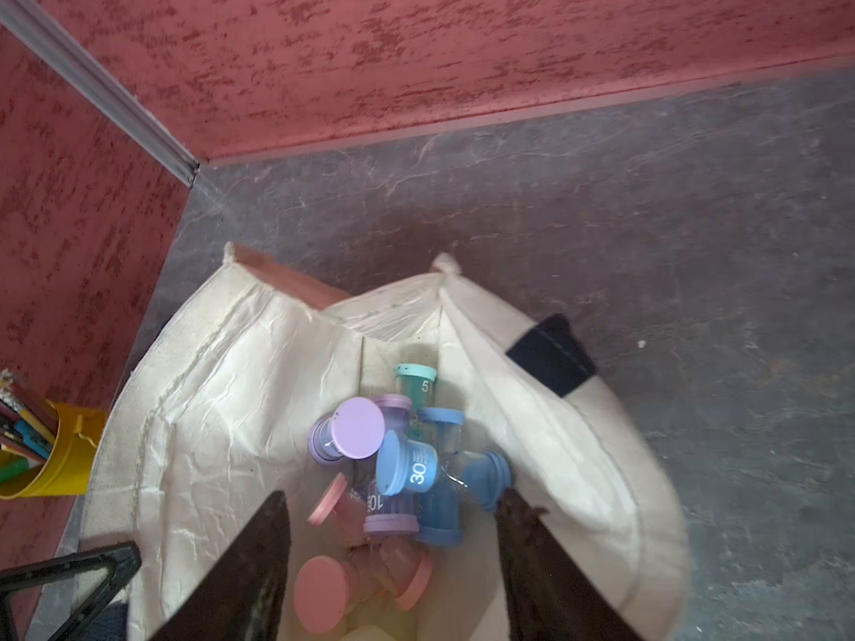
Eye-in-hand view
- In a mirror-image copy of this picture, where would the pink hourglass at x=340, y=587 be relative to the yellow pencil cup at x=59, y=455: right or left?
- Left.
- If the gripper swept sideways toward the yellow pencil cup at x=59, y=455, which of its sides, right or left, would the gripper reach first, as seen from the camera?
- Right.
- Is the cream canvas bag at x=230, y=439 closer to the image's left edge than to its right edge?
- Yes.
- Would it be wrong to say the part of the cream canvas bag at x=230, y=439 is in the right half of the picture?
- Yes.
